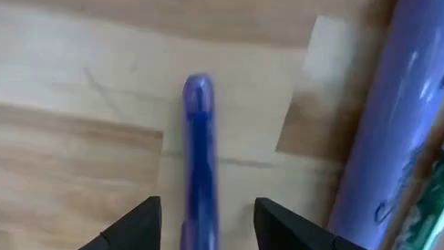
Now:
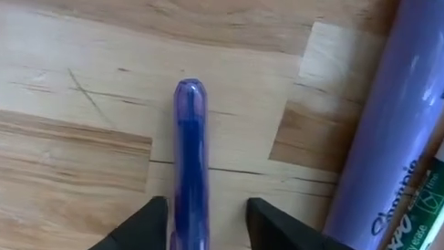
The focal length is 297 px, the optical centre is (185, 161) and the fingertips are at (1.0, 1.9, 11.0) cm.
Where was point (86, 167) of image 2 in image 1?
[100, 160]
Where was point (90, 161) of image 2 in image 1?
[104, 154]
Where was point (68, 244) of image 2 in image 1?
[84, 235]
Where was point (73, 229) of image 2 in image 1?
[89, 220]
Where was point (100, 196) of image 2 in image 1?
[114, 188]
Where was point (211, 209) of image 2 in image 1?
[220, 201]
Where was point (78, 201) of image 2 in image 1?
[93, 193]
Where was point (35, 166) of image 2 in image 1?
[52, 160]
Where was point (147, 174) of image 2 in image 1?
[158, 167]
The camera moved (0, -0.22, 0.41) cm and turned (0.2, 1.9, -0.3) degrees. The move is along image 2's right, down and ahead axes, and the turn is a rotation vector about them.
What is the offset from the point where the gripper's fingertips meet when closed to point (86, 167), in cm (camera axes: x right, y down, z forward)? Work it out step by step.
Match in image 1: (100, 160)
Lens distortion: small
With the camera's turn undone = (100, 160) rotated by (-0.2, -1.9, 0.3) degrees = (89, 161)
Parallax in y = 161 - 167 = -6 px, too small to triangulate
Estimated depth ≈ 9.4 cm
Right of the camera = (x - centre x) × depth / focal length = (86 - 185) × 9.4 / 297 = -3.1 cm
Down from the camera = (y - centre y) × depth / focal length = (167 - 161) × 9.4 / 297 = 0.2 cm
Offset = (right, down, depth) - fingertips = (-3.1, 0.2, 9.4) - (1.0, 1.9, 11.0) = (-4.1, -1.7, -1.6) cm
Between the fingers? no
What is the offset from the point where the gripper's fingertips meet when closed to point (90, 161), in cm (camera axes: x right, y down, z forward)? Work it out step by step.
Match in image 1: (104, 154)
Lens distortion: small
With the camera's turn undone = (104, 154) rotated by (-0.2, -1.9, 0.3) degrees = (93, 155)
Parallax in y = 155 - 161 = -6 px, too small to triangulate
Estimated depth ≈ 9.3 cm
Right of the camera = (x - centre x) × depth / focal length = (90 - 185) × 9.3 / 297 = -3.0 cm
Down from the camera = (y - centre y) × depth / focal length = (161 - 161) × 9.3 / 297 = 0.0 cm
Offset = (right, down, depth) - fingertips = (-3.0, 0.0, 9.3) - (1.0, 1.9, 11.0) = (-4.0, -1.9, -1.7) cm
Between the fingers? no
